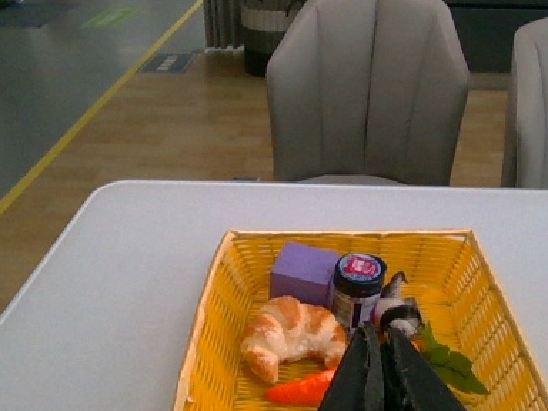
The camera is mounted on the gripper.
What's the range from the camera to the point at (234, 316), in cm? About 56.7cm
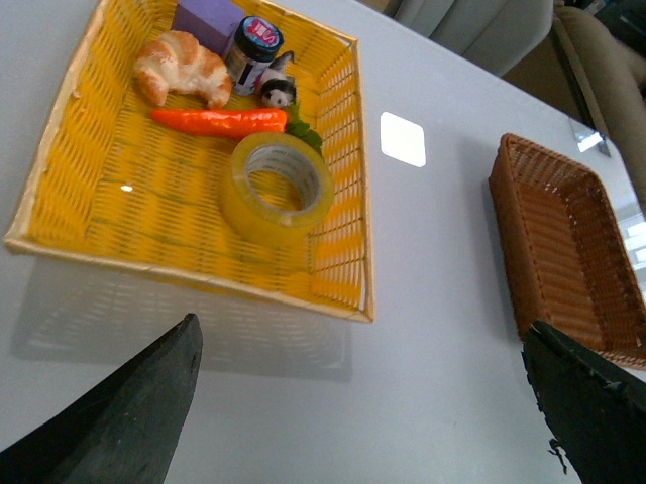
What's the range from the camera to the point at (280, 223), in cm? About 36.7cm
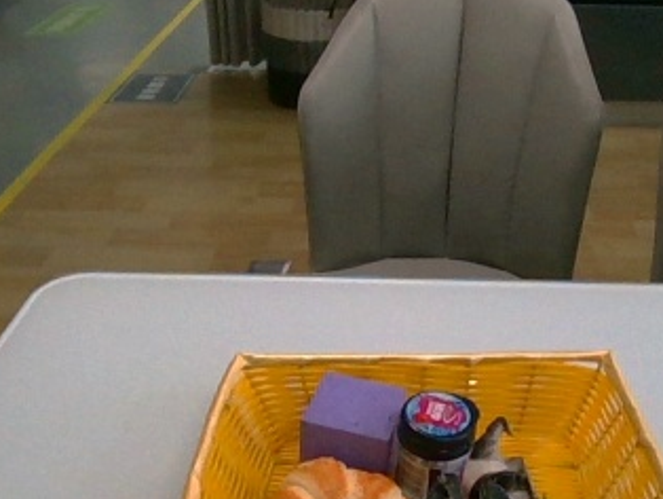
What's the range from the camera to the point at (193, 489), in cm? About 47.2cm
